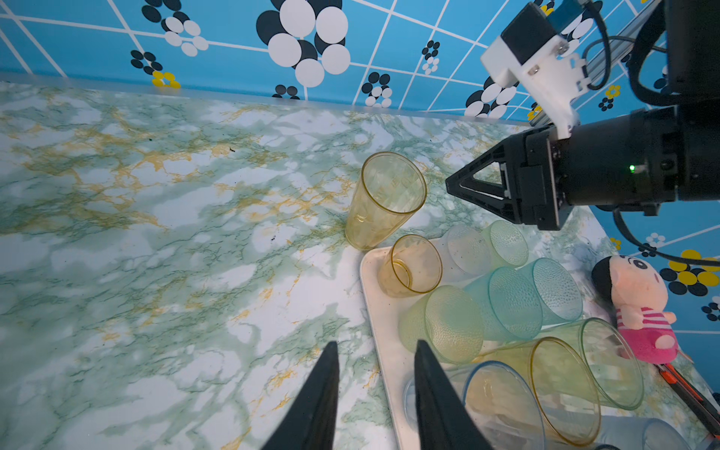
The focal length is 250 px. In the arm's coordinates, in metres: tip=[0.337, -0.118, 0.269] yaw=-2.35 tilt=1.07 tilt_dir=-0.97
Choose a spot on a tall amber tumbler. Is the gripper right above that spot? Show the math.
Tall amber tumbler: pixel (373, 227)
Going straight down, the gripper lands at: (302, 374)
Offset right in the image ≈ 0.055 m
Offset up in the image ≈ 0.142 m
Image right, in the arm's axes = (cos(yaw), sin(yaw)) = (cos(-2.35), sin(-2.35)) = (-0.703, -0.711)
Image up, in the arm's axes = (-sin(yaw), cos(yaw)) = (0.711, -0.703)
Move = offset right × image right + offset up × image up = 0.055 × (-0.703, -0.711) + 0.142 × (0.711, -0.703) = (0.062, -0.139) m
Target = tip + move = (0.337, -0.118) + (0.062, -0.139) = (0.399, -0.257) m
Length of the move = √(0.062² + (-0.139)²) = 0.152 m
Lined up (within 0.02 m)? 0.152 ≥ 0.02, so no
